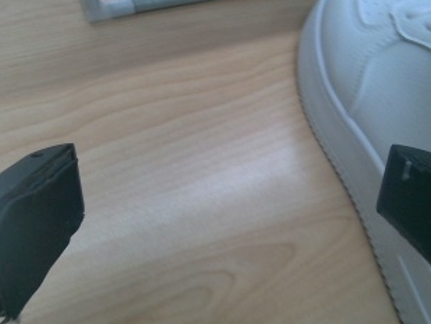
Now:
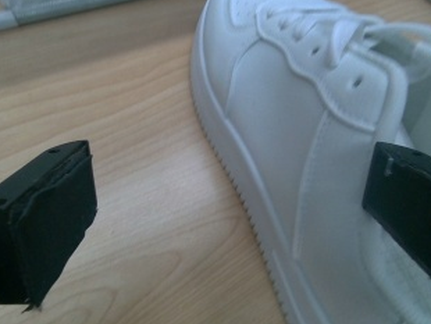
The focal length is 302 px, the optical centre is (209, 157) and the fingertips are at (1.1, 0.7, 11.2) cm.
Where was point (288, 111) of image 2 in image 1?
out of view
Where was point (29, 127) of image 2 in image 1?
[148, 109]
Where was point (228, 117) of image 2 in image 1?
[353, 116]
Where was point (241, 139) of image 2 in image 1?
[368, 139]
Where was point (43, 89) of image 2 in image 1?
[159, 74]
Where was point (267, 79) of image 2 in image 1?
[412, 80]
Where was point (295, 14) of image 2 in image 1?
out of view
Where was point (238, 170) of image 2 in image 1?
[357, 170]
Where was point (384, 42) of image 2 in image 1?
out of view
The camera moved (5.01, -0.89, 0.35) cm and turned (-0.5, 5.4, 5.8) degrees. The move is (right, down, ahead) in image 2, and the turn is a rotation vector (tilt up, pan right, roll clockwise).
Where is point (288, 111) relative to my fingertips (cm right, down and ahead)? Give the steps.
Same point in image 1: out of view, so can't triangulate
Depth by eye ≈ 13.5 cm
Right of the camera = (x - centre x) × depth / focal length = (288 - 209) × 13.5 / 302 = 3.5 cm
Down from the camera = (y - centre y) × depth / focal length = (111 - 157) × 13.5 / 302 = -2.1 cm
Offset = (right, down, depth) - fingertips = (3.5, -2.1, 13.5) - (1.1, 0.7, 11.2) = (2.4, -2.8, 2.3) cm
Between the fingers? no
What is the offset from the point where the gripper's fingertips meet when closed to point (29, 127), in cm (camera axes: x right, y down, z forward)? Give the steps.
Same point in image 1: (148, 109)
Lens distortion: small
Corrected for the turn = (148, 109) rotated by (0.5, -5.4, -5.8) degrees = (113, 113)
Disparity in x = 113 - 29 = 84 px
Pixels from centre = 113 - 209 = -96 px
Depth = (focal length × move right - pixels from centre × move ahead) / disparity = (302 × 5.01 - (-96) × 0.35) / 84 = (1513.02 - (-33.6)) / 84 = 1546.62 / 84 = 18.4 cm
Right of the camera = (x - centre x) × depth / focal length = (29 - 209) × 18.4 / 302 = -11.0 cm
Down from the camera = (y - centre y) × depth / focal length = (127 - 157) × 18.4 / 302 = -1.8 cm
Offset = (right, down, depth) - fingertips = (-11.0, -1.8, 18.4) - (1.1, 0.7, 11.2) = (-12.1, -2.5, 7.2) cm
Between the fingers? no
